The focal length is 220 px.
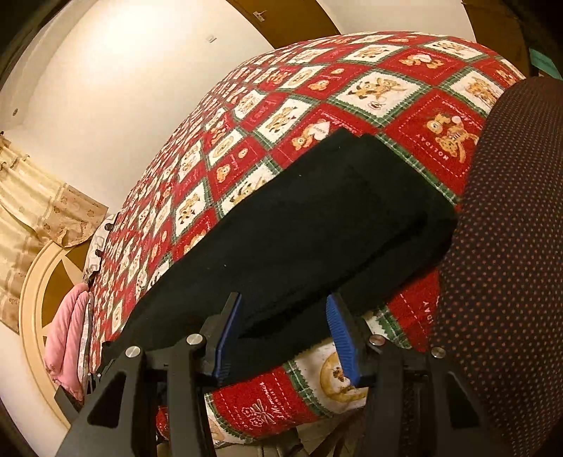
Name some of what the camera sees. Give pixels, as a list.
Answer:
- cream headboard [32,316]
- dark dotted cloth [510,264]

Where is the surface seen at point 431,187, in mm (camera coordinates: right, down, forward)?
(102, -37, 120)

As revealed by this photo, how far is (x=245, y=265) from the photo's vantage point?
0.18 meters

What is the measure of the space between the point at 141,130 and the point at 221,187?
7.393 ft

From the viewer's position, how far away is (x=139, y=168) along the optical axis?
190.5cm

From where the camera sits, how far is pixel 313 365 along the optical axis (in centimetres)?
14.2

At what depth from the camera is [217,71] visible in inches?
64.59

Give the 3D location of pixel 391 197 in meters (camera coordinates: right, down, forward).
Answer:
(0.073, -0.030, 0.131)

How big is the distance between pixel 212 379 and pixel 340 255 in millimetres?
110

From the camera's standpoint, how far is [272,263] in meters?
0.17

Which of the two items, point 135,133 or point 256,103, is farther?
point 135,133

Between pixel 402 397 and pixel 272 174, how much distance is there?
0.22m

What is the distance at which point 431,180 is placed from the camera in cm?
13.0

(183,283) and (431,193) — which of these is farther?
(183,283)

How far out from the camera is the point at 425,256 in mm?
116

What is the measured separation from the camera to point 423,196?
119 mm

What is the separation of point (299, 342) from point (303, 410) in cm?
6.2

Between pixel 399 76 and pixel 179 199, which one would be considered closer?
pixel 399 76
